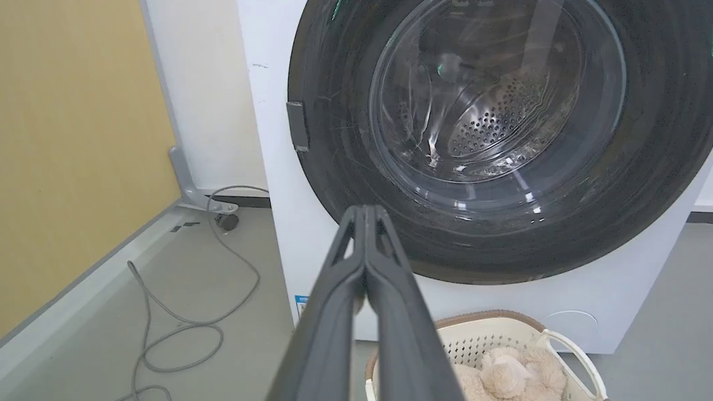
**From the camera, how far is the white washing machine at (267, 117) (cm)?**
44.2 cm

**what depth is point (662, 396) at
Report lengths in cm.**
53.6 cm

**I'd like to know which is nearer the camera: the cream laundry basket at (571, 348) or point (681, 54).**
Point (681, 54)

